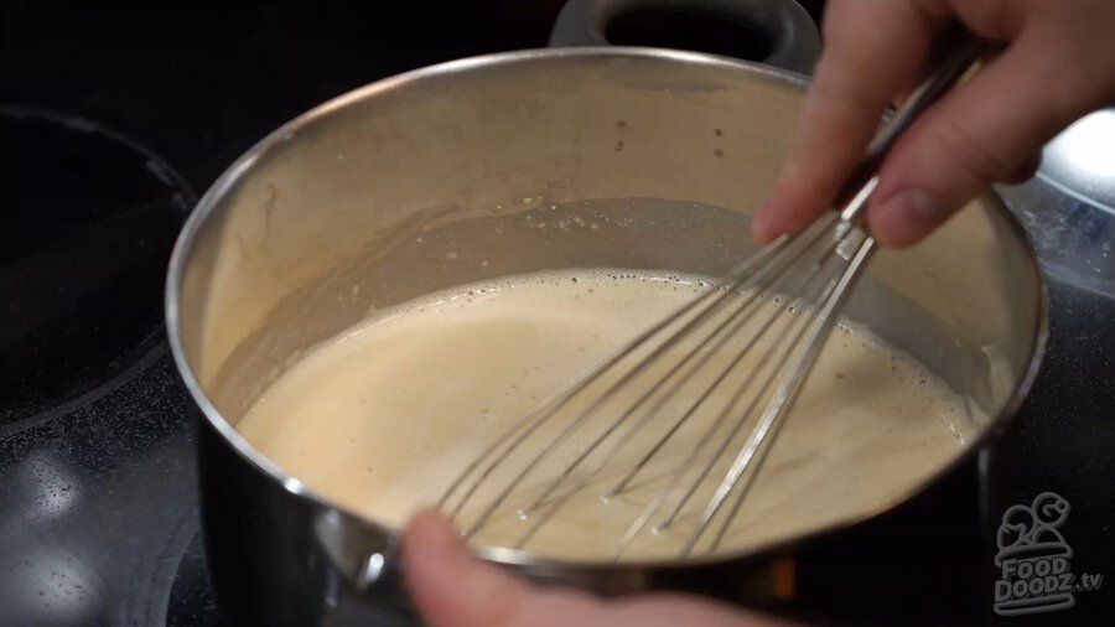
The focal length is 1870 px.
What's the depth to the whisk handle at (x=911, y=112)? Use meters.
The camera is 0.477 m from the whisk handle at (x=911, y=112).
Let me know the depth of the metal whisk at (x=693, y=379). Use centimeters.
Maybe 59.6 cm.
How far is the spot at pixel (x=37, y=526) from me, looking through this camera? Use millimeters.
Close to 549 mm.
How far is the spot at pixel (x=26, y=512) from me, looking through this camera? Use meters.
About 0.553 m.
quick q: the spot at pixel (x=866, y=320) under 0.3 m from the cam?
No
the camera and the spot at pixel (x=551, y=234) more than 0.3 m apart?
Yes
